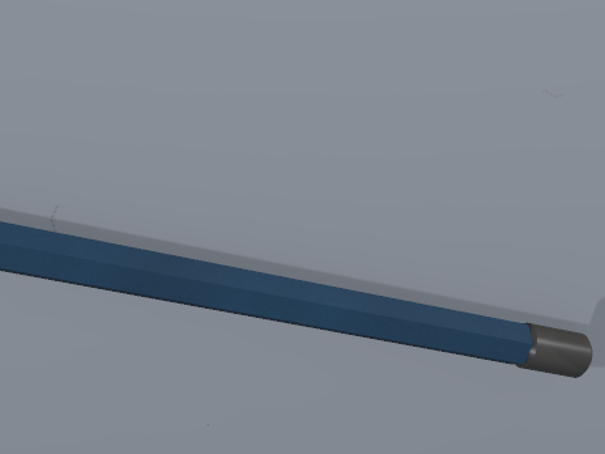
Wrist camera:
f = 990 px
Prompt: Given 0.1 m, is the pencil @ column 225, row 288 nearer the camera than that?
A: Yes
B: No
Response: B: No

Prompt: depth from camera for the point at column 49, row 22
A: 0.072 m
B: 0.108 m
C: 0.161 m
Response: C: 0.161 m

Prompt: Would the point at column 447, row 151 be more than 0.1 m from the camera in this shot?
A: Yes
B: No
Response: A: Yes

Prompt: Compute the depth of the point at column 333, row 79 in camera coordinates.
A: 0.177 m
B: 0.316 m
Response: A: 0.177 m

